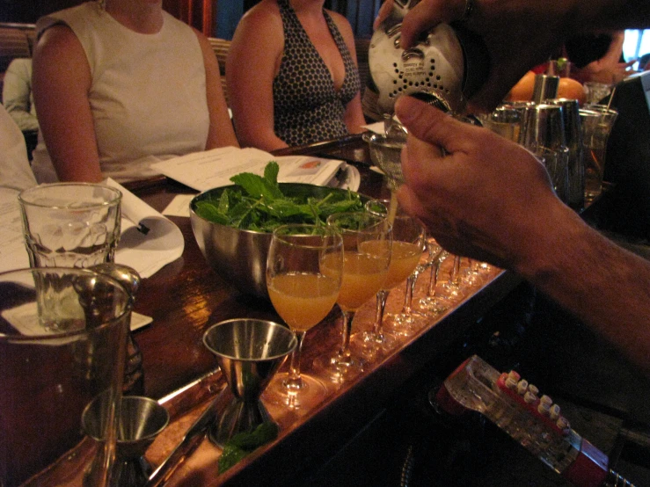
Width of the cocktail glass with orange drink seen at (302, 298) please. (Unit: mm)
55 mm.
Along whichever side is longest, how long is the cocktail glass with orange drink seen at (302, 298) in mm?
151 mm.
From this vantage point, how far off is the cocktail glass with orange drink seen at (302, 298) in mm?
714 mm.
